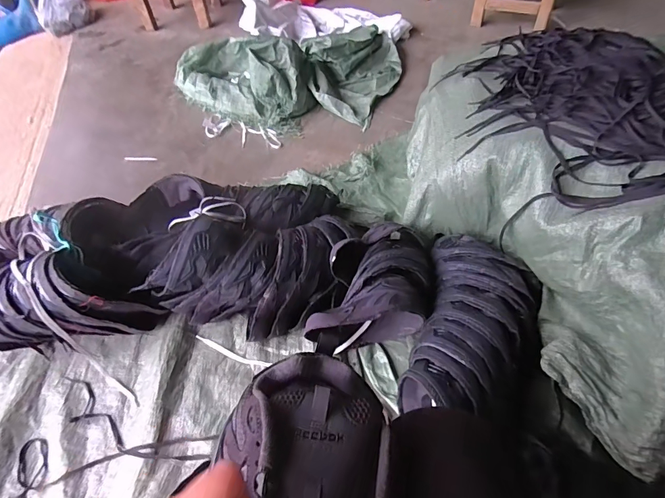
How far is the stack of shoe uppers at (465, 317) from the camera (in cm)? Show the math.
Endpoints: (471, 236), (429, 407)
Physical size ≈ 30.8 cm
Size in the image = √((471 - 429)² + (407 - 236)²) = 176 px
Focal length ≈ 400 px
Depth = focal length · physical size / size in the image = 400 · 30.8 / 176 = 70.0 cm
